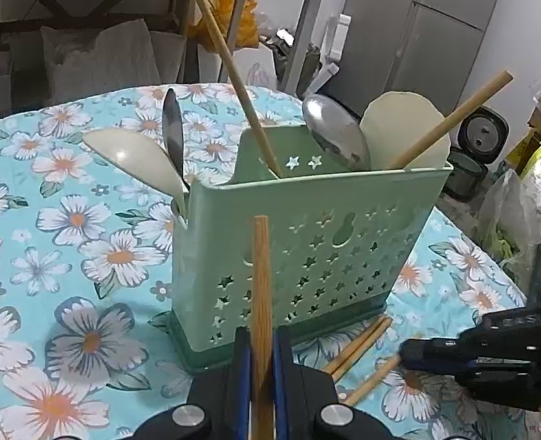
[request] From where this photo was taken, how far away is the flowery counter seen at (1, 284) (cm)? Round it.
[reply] approx. 25 centimetres
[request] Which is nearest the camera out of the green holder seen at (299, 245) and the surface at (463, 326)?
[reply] the green holder seen at (299, 245)
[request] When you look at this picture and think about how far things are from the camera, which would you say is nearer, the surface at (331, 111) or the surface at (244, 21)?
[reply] the surface at (331, 111)
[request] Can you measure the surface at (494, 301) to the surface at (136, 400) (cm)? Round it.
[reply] approx. 36 centimetres
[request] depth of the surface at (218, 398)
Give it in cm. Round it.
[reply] approx. 9 centimetres
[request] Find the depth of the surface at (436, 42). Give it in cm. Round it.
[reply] approx. 183 centimetres
